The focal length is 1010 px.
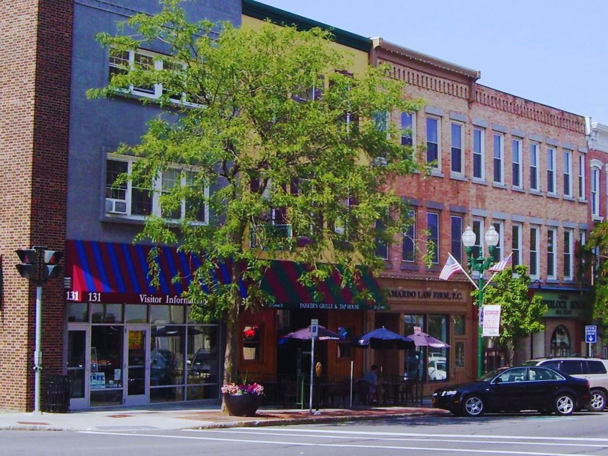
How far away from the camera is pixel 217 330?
29625 millimetres

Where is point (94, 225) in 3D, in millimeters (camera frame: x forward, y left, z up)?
(26250, 5467, 59)

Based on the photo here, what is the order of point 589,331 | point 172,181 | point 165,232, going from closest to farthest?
point 165,232 → point 172,181 → point 589,331

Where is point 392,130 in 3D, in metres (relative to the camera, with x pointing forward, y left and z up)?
(24.88, -2.19, 2.41)

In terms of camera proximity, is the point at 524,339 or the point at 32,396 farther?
the point at 524,339

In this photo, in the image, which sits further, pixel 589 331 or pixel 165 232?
pixel 589 331

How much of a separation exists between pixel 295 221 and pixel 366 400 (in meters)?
9.68

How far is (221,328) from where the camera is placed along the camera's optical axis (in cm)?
2966

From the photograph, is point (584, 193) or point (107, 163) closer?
point (107, 163)

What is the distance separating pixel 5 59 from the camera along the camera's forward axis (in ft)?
84.9

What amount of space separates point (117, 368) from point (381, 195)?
8552mm

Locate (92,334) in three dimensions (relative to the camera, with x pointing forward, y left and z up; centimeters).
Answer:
(2636, 553, -278)

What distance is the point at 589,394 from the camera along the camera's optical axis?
1133 inches

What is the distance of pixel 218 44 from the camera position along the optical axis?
25.4 meters

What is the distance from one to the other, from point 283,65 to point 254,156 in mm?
3087

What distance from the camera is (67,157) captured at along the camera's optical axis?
25719mm

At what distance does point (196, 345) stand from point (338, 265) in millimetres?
4741

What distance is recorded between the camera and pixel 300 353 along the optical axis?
31859mm

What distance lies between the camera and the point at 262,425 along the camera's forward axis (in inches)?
943

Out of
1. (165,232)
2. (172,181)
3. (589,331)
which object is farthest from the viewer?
(589,331)

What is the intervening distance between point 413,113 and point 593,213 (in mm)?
13503

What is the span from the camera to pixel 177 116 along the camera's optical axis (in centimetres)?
2836

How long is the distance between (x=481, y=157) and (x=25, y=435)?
2361cm
